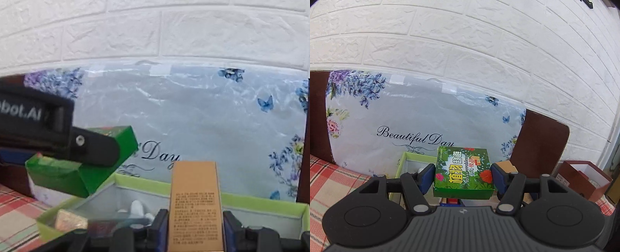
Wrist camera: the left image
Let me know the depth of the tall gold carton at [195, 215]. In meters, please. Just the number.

0.125

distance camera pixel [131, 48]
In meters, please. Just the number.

0.378

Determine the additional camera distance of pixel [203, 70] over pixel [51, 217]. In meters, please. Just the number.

0.049

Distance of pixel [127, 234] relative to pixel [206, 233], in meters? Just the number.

0.045

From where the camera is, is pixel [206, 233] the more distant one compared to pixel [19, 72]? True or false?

false

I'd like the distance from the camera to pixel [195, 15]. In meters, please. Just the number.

0.330

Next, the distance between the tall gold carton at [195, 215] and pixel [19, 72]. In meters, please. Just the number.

0.521

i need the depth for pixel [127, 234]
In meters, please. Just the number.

0.087

